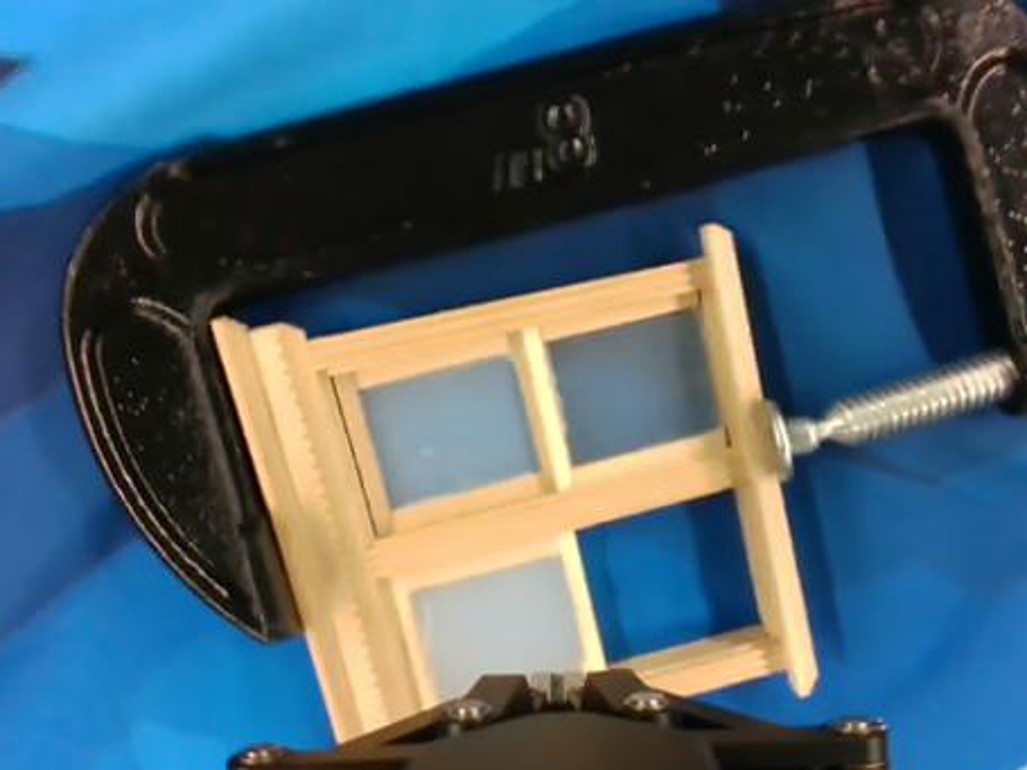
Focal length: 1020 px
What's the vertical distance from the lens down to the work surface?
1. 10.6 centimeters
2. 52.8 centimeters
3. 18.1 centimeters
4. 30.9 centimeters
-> 4
